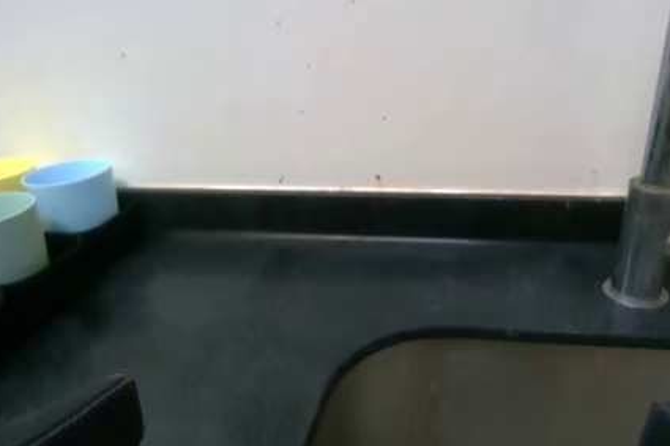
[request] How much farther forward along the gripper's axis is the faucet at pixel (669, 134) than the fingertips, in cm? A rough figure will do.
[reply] 28 cm in the pointing direction.
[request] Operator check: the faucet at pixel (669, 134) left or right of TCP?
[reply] Right, as far as I can tell.
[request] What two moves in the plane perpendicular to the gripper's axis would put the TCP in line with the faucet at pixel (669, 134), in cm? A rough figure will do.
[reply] Move 19 cm right and 3 cm down.
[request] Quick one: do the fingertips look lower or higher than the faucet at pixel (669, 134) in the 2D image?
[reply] In the 2D image, the fingertips appear lower than the faucet at pixel (669, 134).
